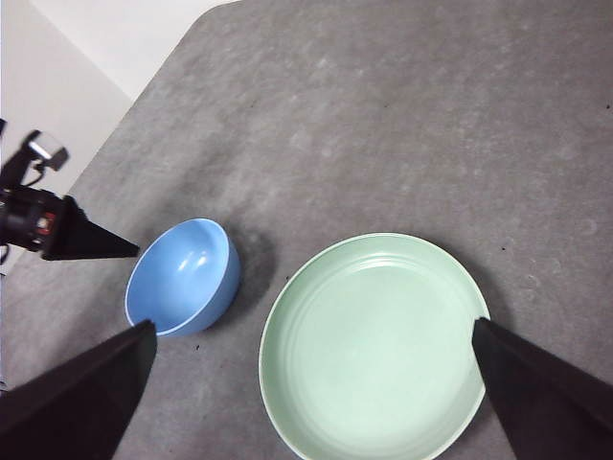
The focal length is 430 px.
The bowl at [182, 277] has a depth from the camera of 51.4 centimeters.
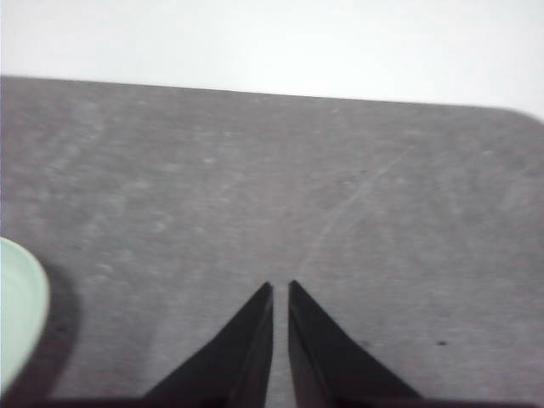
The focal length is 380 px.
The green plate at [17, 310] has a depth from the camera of 24.8 centimeters.
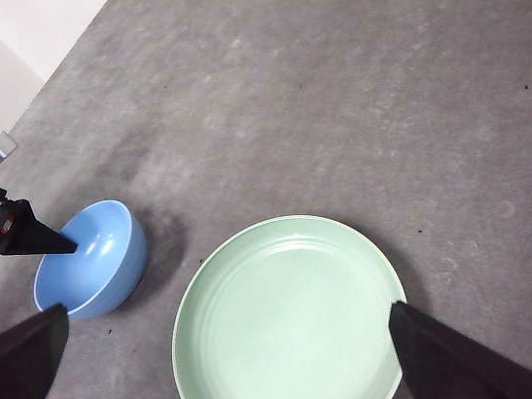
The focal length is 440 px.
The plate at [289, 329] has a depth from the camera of 36.7 centimeters.
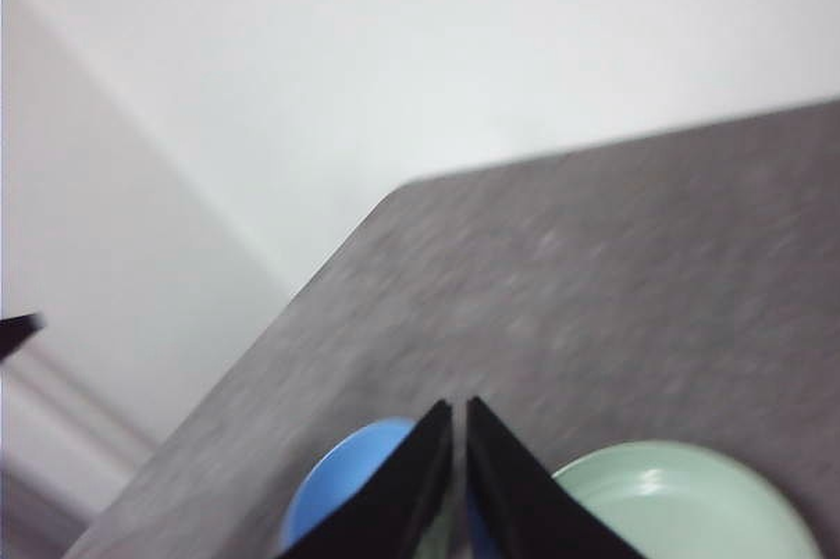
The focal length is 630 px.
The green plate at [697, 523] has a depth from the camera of 38.4 centimeters.
